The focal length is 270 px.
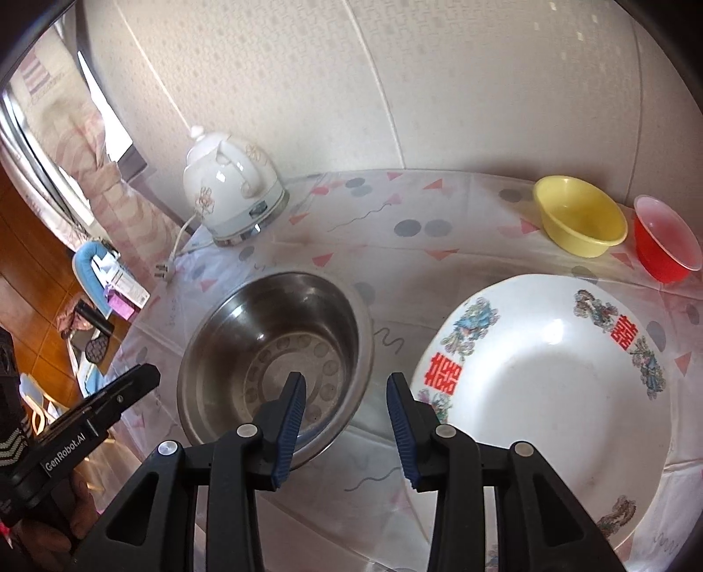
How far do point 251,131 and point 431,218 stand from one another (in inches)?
14.10

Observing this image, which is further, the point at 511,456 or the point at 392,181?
the point at 392,181

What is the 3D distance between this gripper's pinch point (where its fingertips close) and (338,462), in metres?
0.090

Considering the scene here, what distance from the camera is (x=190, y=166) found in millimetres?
316

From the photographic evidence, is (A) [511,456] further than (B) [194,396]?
No

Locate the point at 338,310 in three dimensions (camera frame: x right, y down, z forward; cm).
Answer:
(-0.5, 0.2, 20.8)

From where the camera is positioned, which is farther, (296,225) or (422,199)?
(296,225)

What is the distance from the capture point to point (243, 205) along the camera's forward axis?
360 millimetres

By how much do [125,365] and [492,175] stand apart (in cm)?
64.9

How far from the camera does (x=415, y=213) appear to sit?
304mm

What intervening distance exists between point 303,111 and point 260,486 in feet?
1.487

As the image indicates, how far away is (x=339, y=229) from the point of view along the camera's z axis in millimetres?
329

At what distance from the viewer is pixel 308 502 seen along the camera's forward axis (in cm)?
16.2

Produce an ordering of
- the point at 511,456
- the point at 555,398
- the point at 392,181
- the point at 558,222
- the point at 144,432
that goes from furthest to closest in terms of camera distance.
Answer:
the point at 392,181 > the point at 144,432 > the point at 558,222 > the point at 555,398 > the point at 511,456

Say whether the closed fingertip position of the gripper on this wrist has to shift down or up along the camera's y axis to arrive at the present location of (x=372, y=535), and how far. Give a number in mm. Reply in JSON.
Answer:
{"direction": "down", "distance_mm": 118}

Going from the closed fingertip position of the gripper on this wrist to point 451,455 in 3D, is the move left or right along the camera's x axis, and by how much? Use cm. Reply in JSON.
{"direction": "right", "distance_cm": 2.9}

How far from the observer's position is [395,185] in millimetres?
354

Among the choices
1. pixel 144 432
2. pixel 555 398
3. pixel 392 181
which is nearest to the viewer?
pixel 555 398

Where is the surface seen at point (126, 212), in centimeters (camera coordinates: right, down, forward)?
(-49.0, -21.1, 42.8)

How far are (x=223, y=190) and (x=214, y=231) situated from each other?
8.5 centimetres

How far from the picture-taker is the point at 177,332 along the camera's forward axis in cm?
32.7

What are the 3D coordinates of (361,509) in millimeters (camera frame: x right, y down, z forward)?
(11, 140, 149)

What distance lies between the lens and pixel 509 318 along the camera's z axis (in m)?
0.154

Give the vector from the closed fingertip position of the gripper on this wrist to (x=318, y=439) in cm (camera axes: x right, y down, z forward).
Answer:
(-1.6, 3.8, 0.9)

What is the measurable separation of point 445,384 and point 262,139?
48.1 cm

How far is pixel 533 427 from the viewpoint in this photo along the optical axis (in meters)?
0.129

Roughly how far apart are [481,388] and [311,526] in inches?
6.12
